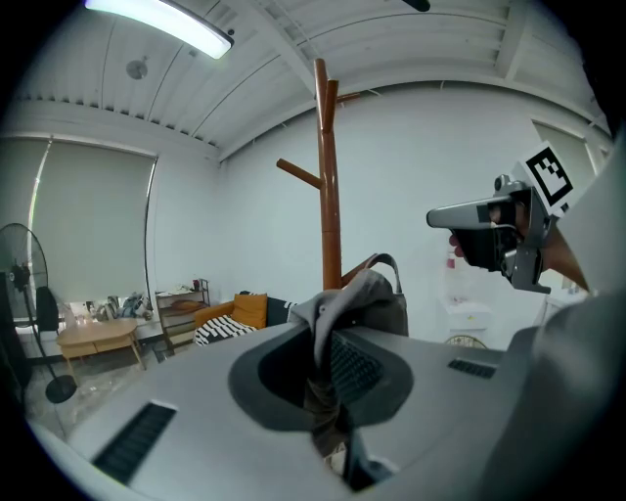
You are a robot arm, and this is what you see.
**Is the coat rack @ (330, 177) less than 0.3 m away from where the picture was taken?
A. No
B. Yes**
B. Yes

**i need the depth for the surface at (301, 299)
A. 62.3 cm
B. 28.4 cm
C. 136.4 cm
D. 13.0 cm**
C. 136.4 cm

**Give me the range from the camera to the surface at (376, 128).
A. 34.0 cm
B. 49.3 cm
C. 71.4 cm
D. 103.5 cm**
D. 103.5 cm

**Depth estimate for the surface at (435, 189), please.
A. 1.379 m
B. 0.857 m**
B. 0.857 m

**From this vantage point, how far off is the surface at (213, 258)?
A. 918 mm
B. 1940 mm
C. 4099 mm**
B. 1940 mm

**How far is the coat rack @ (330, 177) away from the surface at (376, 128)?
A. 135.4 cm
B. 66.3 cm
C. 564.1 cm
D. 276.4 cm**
A. 135.4 cm

